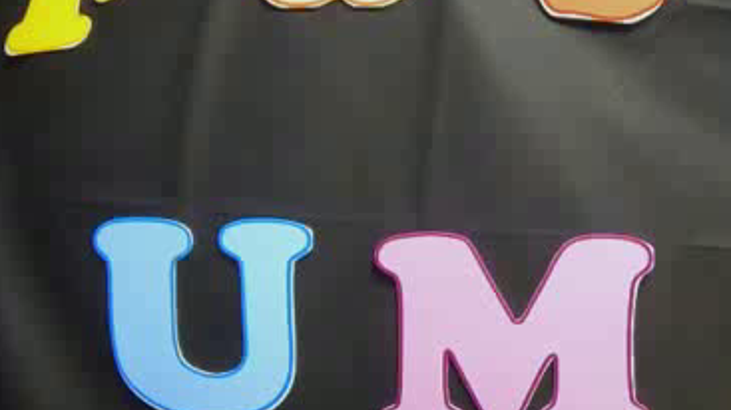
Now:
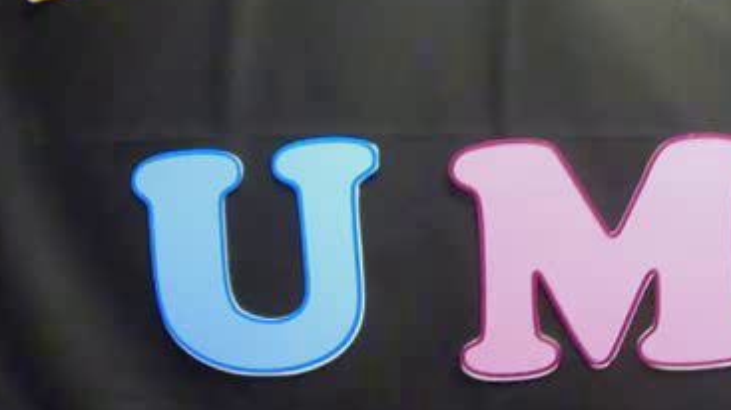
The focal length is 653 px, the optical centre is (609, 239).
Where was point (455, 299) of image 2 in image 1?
[375, 369]
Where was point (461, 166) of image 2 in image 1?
[385, 253]
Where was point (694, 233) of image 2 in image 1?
[591, 324]
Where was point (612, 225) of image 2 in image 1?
[517, 313]
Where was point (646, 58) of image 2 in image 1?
[559, 157]
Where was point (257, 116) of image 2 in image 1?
[208, 190]
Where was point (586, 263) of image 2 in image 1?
[493, 345]
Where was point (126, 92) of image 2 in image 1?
[92, 155]
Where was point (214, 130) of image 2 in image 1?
[169, 199]
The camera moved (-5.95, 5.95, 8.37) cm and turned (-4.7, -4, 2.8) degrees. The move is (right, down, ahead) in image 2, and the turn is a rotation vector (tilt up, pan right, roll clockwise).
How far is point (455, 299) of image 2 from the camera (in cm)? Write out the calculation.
In image 1: (375, 369)
Lens distortion: too large to triangulate
Estimated depth ≈ 72.9 cm
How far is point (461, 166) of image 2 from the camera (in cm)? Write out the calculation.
In image 1: (385, 253)
Lens distortion: too large to triangulate
Estimated depth ≈ 72.8 cm
